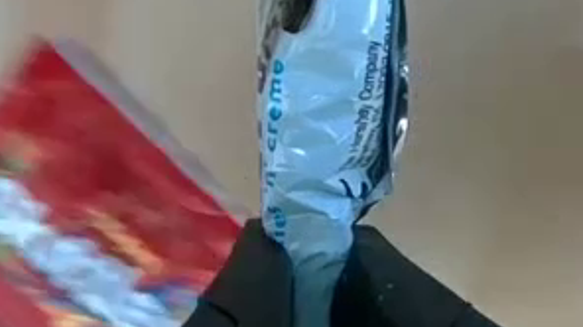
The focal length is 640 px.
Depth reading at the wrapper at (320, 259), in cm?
9.2
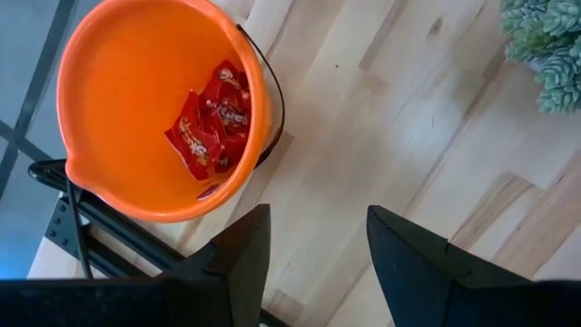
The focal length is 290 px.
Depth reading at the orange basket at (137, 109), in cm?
28.3
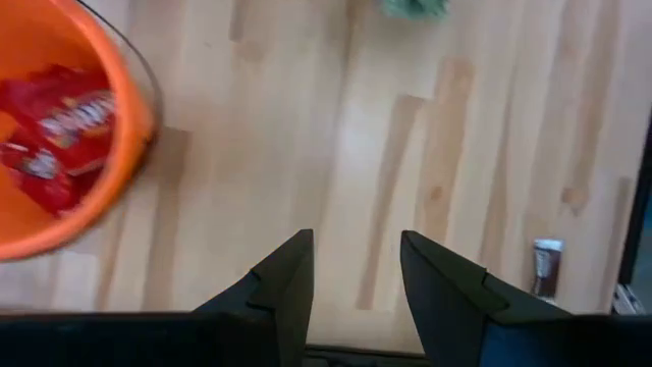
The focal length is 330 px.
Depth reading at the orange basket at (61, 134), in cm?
24.5
